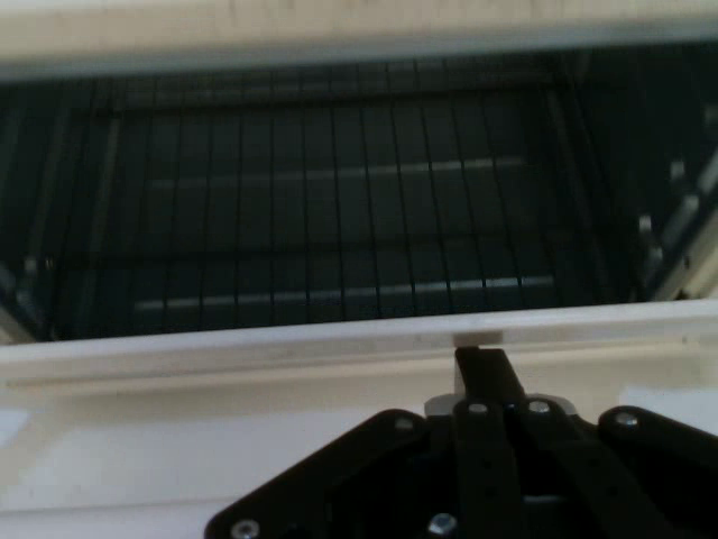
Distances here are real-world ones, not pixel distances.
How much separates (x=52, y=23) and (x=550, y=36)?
14.9 centimetres

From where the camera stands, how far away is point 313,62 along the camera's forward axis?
215 millimetres

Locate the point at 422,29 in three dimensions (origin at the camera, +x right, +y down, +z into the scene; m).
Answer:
(0.019, -0.073, 0.207)

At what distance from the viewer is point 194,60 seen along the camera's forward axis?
0.21 metres

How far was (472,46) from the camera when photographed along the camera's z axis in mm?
213

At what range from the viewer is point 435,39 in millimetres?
210

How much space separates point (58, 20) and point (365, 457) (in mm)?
158

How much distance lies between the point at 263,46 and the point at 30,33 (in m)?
0.07

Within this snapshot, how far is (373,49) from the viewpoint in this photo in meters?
0.21

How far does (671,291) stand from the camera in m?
0.38

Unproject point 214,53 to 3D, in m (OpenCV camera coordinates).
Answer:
(-0.044, -0.066, 0.209)

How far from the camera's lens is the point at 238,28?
0.20 metres

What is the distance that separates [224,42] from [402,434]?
0.446ft

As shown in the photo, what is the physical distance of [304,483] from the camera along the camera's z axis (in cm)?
11.3

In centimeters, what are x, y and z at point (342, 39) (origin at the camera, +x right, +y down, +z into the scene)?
(-0.5, -7.0, 20.8)

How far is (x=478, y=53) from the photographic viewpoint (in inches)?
8.54

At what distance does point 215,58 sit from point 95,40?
3.5 centimetres
